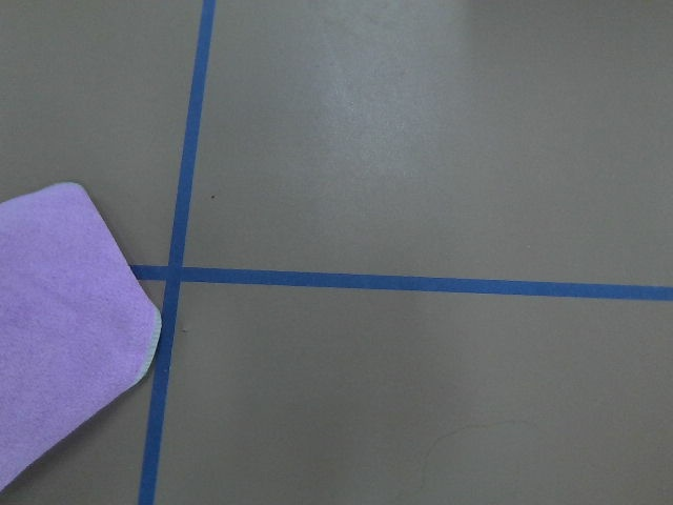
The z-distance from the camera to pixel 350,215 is 0.35 m.
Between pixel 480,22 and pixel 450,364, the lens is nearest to pixel 450,364.
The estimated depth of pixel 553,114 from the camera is 0.37 m.
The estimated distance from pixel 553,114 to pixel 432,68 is 0.10 m.
